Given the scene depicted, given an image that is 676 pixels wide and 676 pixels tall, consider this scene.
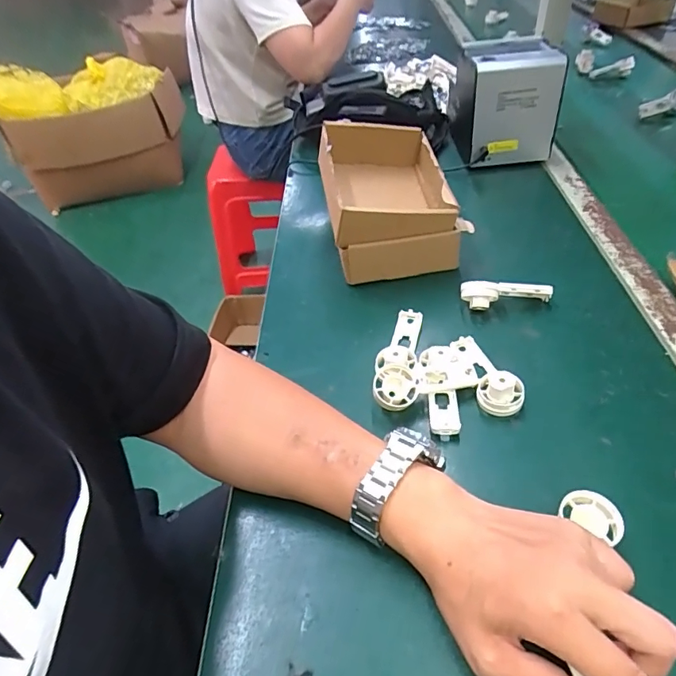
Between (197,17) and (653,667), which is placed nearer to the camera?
(653,667)

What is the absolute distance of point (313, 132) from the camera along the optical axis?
2.631 feet

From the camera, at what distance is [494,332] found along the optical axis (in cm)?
47.9

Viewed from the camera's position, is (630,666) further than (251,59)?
No

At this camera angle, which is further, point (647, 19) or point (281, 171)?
point (647, 19)

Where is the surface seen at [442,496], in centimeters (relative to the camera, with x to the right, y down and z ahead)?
(6.9, 10.4, 31.1)

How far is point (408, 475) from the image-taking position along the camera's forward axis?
1.043 feet

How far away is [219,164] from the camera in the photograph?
142.7cm

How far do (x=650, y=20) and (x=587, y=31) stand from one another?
22.5 centimetres

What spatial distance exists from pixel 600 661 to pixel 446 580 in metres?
0.085

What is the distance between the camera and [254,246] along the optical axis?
73.39 inches

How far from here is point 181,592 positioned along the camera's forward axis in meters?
0.428

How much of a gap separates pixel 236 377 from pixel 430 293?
252 millimetres

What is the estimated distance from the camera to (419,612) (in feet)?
1.013

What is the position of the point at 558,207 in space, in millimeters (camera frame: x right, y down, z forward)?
(306, -180, 643)

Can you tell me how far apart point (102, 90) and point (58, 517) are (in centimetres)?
219.3

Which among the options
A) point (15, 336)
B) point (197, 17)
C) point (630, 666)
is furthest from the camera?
point (197, 17)

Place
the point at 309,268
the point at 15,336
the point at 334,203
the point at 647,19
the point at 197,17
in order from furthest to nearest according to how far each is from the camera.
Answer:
the point at 647,19 → the point at 197,17 → the point at 309,268 → the point at 334,203 → the point at 15,336

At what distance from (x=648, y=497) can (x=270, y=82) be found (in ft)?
3.931

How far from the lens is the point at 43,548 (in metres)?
0.250

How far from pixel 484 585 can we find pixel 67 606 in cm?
22.6

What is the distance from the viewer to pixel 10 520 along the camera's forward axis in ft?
0.772

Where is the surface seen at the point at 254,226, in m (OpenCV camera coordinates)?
(-0.308, -0.416, 1.822)
